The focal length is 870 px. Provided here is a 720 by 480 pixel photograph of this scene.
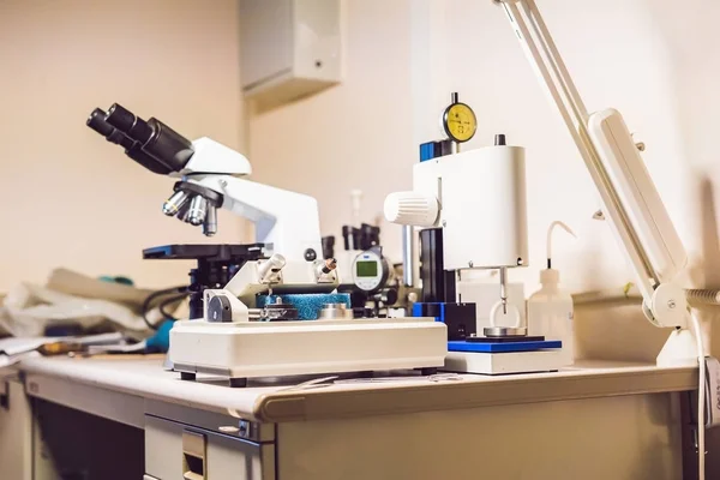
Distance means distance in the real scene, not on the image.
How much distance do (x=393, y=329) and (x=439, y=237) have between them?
26 cm

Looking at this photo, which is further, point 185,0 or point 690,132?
point 185,0

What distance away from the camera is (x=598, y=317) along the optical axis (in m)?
1.64

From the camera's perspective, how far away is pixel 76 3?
259 centimetres

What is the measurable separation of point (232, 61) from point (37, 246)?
86 cm

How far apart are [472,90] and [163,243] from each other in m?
1.16

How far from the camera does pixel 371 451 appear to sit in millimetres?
1057

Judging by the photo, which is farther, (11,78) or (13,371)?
(11,78)

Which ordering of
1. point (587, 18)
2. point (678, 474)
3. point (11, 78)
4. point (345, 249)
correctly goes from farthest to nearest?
point (11, 78) → point (345, 249) → point (587, 18) → point (678, 474)

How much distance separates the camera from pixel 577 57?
169 cm

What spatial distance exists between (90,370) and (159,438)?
0.31 meters

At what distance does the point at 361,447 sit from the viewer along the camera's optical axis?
105cm

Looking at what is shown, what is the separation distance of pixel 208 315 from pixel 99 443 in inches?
35.2

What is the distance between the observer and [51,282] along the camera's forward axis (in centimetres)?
228

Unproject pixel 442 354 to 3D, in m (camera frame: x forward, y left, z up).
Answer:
(1.21, -0.11, -0.16)

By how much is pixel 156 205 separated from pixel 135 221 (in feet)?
0.28

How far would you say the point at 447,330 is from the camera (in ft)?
4.04

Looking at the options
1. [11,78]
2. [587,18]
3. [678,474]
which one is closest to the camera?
[678,474]

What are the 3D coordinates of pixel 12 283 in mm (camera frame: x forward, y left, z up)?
(2451, 974, -123)

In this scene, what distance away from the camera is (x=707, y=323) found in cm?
143

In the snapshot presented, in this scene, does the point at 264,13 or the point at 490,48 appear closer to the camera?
the point at 490,48

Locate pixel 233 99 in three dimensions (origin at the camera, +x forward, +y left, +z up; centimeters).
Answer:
(283, 41, 46)

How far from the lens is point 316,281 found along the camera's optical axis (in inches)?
52.5
